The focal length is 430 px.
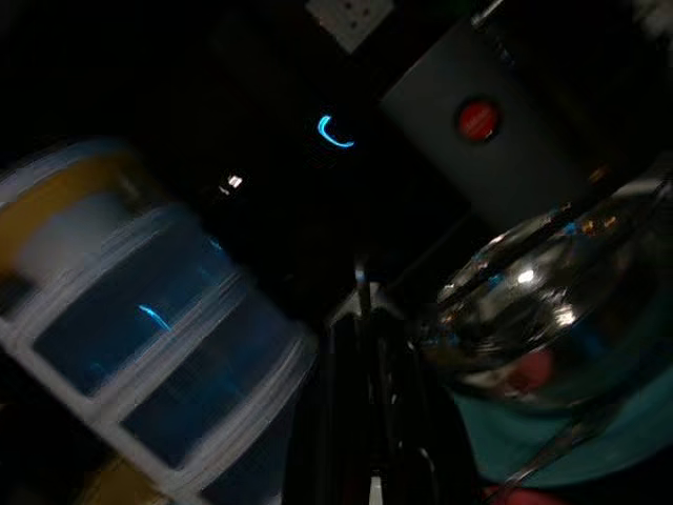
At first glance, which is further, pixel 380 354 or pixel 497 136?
pixel 497 136

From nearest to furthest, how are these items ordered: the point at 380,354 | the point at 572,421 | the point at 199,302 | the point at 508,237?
the point at 380,354 < the point at 572,421 < the point at 508,237 < the point at 199,302

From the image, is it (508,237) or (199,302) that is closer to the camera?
(508,237)

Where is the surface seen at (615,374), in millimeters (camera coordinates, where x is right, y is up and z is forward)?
(155, -68, 239)

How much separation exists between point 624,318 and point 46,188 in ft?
1.698

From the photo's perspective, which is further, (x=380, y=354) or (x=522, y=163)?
(x=522, y=163)

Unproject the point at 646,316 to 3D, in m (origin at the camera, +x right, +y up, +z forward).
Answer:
(0.168, -0.035, 0.233)

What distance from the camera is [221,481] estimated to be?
0.442m

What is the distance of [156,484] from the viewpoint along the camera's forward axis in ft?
1.426

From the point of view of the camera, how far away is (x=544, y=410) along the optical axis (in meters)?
0.265

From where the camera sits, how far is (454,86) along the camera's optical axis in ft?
1.434

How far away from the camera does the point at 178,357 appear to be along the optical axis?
0.427m

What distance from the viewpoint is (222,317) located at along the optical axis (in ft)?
1.474

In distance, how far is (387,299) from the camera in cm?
59.0

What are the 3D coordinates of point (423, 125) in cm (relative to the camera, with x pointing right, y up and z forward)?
(9.1, 14.0, 47.2)

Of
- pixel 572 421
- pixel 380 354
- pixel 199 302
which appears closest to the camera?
pixel 380 354

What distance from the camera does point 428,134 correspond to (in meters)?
0.476

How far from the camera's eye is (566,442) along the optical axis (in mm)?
245

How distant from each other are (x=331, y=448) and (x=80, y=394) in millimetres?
455

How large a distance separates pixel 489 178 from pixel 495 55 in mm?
126

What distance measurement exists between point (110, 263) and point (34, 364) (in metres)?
0.123

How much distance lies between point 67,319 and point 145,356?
0.288ft

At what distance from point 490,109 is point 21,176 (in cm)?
49.1
